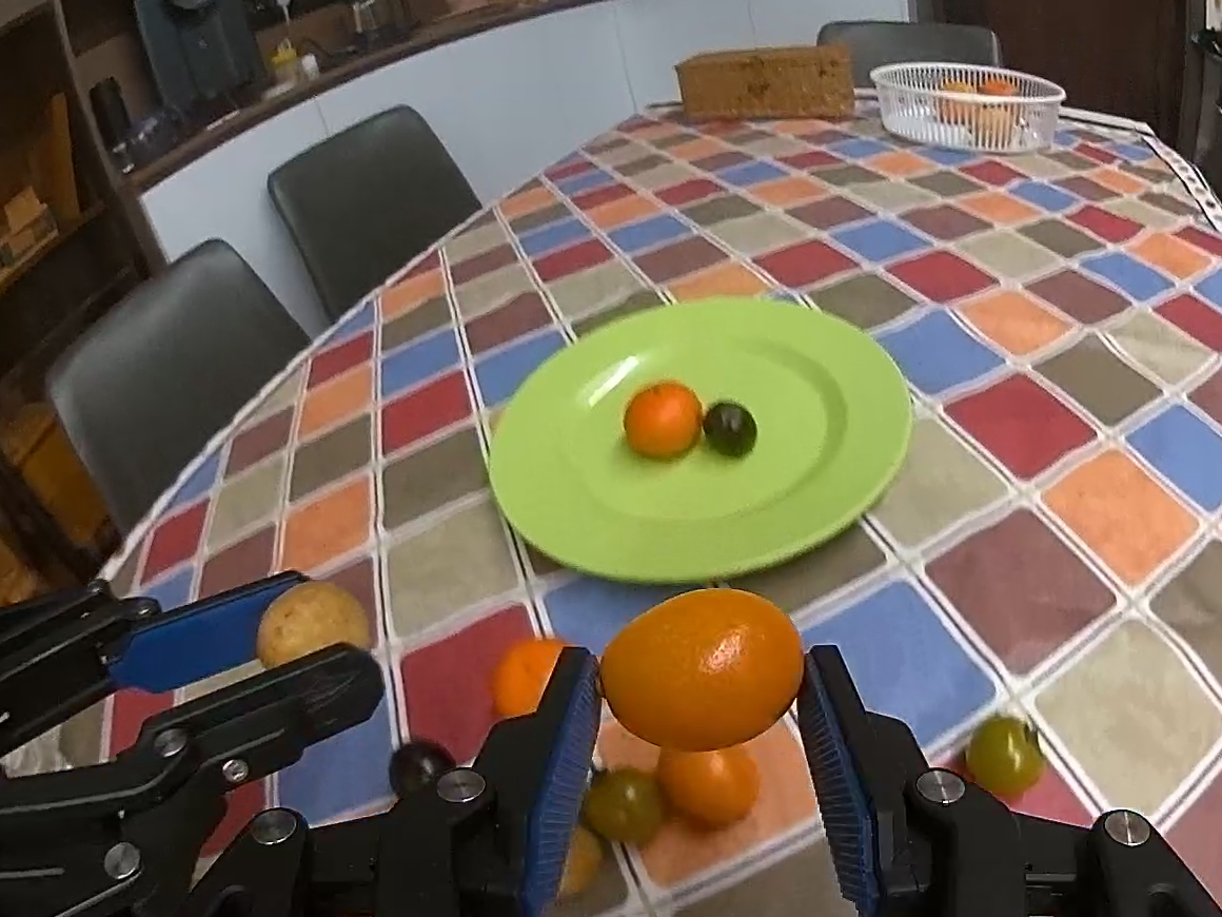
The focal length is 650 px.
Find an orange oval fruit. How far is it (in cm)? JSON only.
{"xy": [697, 672], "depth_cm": 10.8}
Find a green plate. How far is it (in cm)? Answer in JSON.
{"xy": [821, 387], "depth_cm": 34.9}
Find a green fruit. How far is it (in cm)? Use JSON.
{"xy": [622, 805], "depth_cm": 19.1}
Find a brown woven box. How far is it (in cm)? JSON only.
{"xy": [768, 82], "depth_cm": 79.7}
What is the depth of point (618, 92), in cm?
174.7
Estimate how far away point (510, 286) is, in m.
0.533
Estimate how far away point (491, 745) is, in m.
0.089
